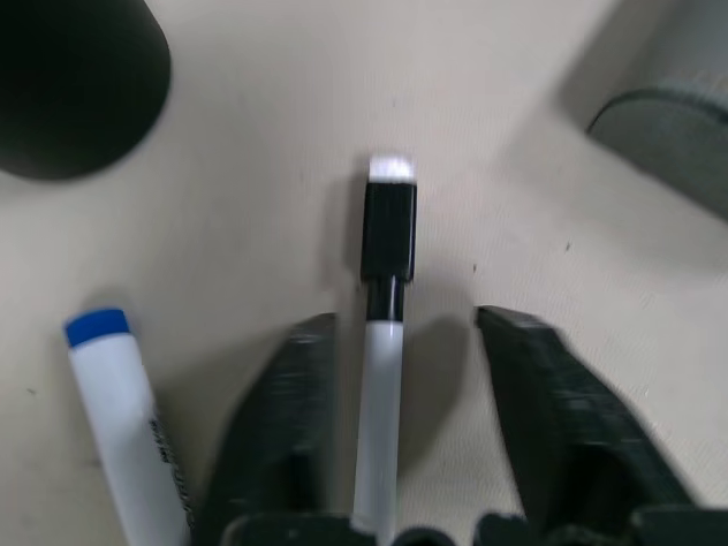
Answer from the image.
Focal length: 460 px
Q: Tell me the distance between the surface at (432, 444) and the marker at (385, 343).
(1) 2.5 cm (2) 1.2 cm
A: (1) 2.5 cm
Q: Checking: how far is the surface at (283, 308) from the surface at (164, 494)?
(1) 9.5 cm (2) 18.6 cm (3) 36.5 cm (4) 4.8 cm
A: (4) 4.8 cm
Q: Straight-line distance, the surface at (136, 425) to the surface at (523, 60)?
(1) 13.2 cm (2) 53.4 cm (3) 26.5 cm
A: (1) 13.2 cm
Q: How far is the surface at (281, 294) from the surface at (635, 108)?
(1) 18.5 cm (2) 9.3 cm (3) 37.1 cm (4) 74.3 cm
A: (2) 9.3 cm
